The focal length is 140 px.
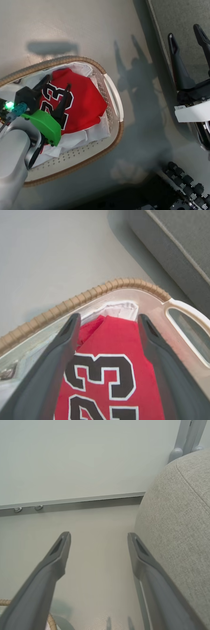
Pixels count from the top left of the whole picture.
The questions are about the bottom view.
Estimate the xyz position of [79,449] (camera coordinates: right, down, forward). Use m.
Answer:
(-0.078, -0.236, 0.439)

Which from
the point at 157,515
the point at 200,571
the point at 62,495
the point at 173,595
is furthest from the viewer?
the point at 62,495

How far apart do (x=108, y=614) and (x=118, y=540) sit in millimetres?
237

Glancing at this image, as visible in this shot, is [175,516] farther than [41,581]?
Yes

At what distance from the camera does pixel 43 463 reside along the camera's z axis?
1.510ft

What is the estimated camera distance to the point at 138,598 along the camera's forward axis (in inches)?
15.40

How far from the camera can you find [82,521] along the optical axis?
59.6 cm

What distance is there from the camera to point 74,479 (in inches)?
20.31

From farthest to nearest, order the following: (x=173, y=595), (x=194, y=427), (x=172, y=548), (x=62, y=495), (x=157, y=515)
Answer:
1. (x=62, y=495)
2. (x=194, y=427)
3. (x=157, y=515)
4. (x=172, y=548)
5. (x=173, y=595)

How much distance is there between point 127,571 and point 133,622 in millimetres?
132

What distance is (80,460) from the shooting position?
46.4 cm

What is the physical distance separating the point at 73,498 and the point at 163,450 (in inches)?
14.08

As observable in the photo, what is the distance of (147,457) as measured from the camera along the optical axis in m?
0.476

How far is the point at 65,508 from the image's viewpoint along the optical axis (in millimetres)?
656

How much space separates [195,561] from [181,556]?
0.017m

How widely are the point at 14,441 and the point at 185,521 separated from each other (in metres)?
0.497

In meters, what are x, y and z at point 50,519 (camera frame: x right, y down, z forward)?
(-0.242, -0.025, 0.615)

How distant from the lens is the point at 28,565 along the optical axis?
47.2 cm

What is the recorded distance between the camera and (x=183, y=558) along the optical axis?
15.8 cm

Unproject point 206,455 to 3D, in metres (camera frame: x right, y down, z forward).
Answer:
(0.140, -0.096, 0.202)

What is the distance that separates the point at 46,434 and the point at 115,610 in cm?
52.8

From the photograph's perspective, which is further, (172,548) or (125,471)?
(125,471)

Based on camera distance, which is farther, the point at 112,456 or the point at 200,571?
the point at 112,456
